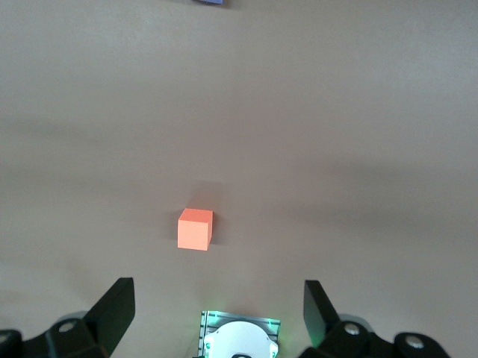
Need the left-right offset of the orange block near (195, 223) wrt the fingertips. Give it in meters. 0.074 meters left
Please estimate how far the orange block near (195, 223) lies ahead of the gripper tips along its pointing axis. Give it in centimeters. 39.5 centimeters
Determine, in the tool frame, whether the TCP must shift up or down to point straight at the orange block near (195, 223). down
